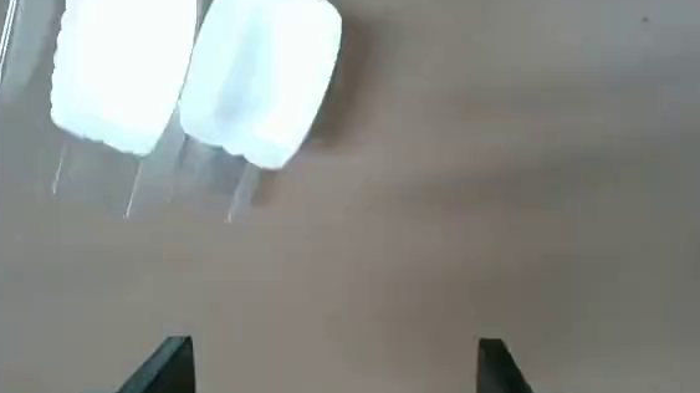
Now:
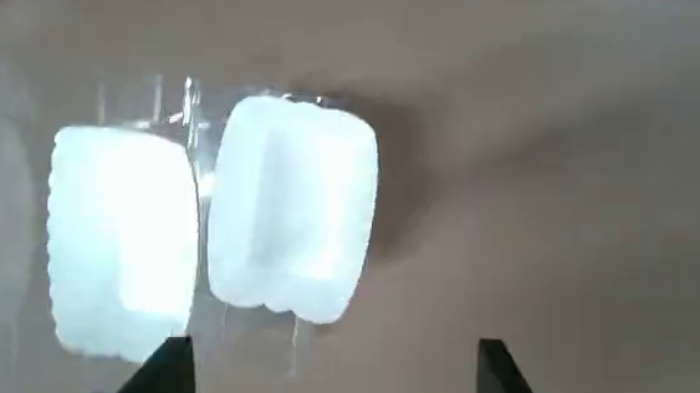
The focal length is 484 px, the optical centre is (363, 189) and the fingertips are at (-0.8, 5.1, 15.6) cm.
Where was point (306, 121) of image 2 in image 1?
[287, 1]
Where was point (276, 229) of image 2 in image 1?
[239, 92]
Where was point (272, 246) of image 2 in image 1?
[234, 105]
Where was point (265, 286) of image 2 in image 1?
[224, 133]
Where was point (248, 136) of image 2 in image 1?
[235, 3]
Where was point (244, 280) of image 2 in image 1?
[208, 123]
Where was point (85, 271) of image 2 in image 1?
[83, 75]
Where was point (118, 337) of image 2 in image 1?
[102, 131]
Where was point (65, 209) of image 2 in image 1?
[80, 11]
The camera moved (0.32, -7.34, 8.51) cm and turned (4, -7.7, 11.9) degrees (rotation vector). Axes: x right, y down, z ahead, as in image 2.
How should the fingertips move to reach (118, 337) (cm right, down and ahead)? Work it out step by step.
In image 1: (102, 131)
Lens distortion: small
With the camera's turn undone = (102, 131) rotated by (-4, 7.7, -11.9) degrees = (178, 212)
Disparity in y = 212 - 337 = -125 px
Pixels from centre = 212 - 189 = 23 px
Depth = (focal length × move down - pixels from centre × move ahead) / disparity = (484 × (-7.34) - 23 × 8.51) / (-125) = (-3552.56 - 195.73) / (-125) = -3748.29 / (-125) = 30.0 cm
Right of the camera ≈ -15.4 cm
Down from the camera ≈ 9.3 cm
Offset = (right, down, depth) - fingertips = (-15.4, 9.3, 30.0) - (-0.8, 5.1, 15.6) = (-14.6, 4.2, 14.4) cm
Would the fingertips close on that exact spot? no
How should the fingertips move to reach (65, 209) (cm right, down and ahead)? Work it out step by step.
In image 1: (80, 11)
Lens distortion: small
With the camera's turn undone = (80, 11) rotated by (-4, 7.7, -11.9) degrees = (141, 109)
Disparity in y = 109 - 209 = -100 px
Pixels from centre = 109 - 189 = -80 px
Depth = (focal length × move down - pixels from centre × move ahead) / disparity = (484 × (-7.34) - (-80) × 8.51) / (-100) = (-3552.56 - (-680.8)) / (-100) = -2871.76 / (-100) = 28.7 cm
Right of the camera ≈ -17.9 cm
Down from the camera ≈ 1.2 cm
Offset = (right, down, depth) - fingertips = (-17.9, 1.2, 28.7) - (-0.8, 5.1, 15.6) = (-17.1, -3.9, 13.1) cm
Would the fingertips close on that exact spot? no
